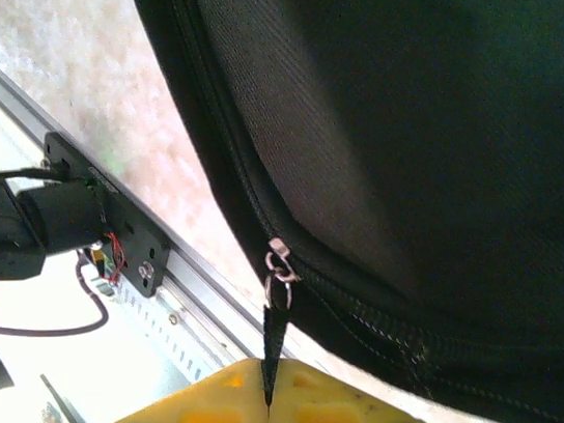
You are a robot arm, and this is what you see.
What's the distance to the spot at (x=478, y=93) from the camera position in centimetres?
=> 10.3
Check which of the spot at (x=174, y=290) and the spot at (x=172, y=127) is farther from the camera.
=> spot at (x=174, y=290)
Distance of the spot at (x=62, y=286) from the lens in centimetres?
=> 49.6
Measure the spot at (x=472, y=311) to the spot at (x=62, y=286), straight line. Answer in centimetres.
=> 51.1
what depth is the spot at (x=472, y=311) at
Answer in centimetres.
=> 10.8
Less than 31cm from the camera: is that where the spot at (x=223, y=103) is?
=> Yes.
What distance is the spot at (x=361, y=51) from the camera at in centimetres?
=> 11.1
